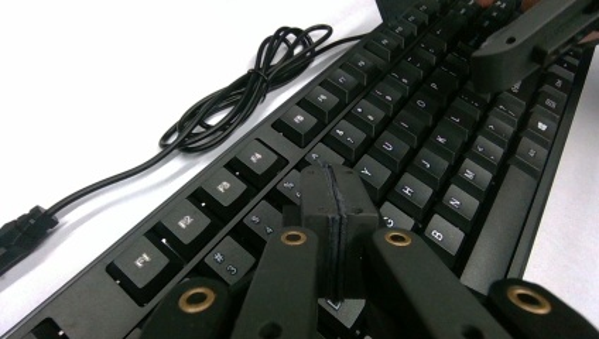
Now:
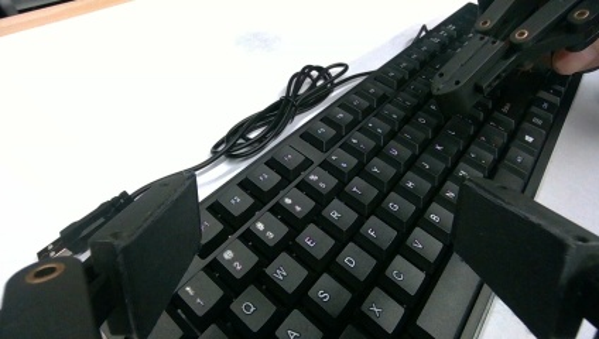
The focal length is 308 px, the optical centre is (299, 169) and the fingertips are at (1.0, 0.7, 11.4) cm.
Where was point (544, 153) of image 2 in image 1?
[557, 143]
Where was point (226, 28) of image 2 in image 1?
out of view
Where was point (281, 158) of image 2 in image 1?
[247, 160]
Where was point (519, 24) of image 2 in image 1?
out of view
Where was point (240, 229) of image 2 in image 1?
[191, 263]
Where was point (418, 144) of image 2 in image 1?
[417, 136]
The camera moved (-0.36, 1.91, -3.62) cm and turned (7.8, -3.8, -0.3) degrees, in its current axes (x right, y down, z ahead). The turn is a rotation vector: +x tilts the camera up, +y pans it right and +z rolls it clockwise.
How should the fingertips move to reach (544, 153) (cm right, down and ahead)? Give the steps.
In image 1: (557, 143)
Lens distortion: small
Without the rotation = (557, 143) rotated by (-7.8, 3.8, 0.3) degrees = (593, 186)
Parallax in x = 593 − 544 = 49 px
Pixels from centre = 593 − 299 = 294 px
Depth = (focal length × move right − pixels from centre × move ahead) / parallax = (308 × (-0.36) − 294 × (-3.62)) / 49 = (-110.88 − (-1064.28)) / 49 = 953.4 / 49 = 19.5 cm
Right of the camera ≈ 15.7 cm
Down from the camera ≈ -1.0 cm
Offset = (right, down, depth) − fingertips = (15.7, -1.0, 19.5) − (1.0, 0.7, 11.4) = (14.7, -1.7, 8.1) cm
Between the fingers? no
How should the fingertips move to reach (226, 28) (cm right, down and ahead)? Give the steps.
In image 1: out of view, so can't triangulate
Estimated depth ≈ 30.3 cm
Right of the camera = (x − centre x) × depth / focal length = (226 − 299) × 30.3 / 308 = -7.2 cm
Down from the camera = (y − centre y) × depth / focal length = (28 − 169) × 30.3 / 308 = -13.9 cm
Offset = (right, down, depth) − fingertips = (-7.2, -13.9, 30.3) − (1.0, 0.7, 11.4) = (-8.2, -14.6, 18.9) cm
Between the fingers? no
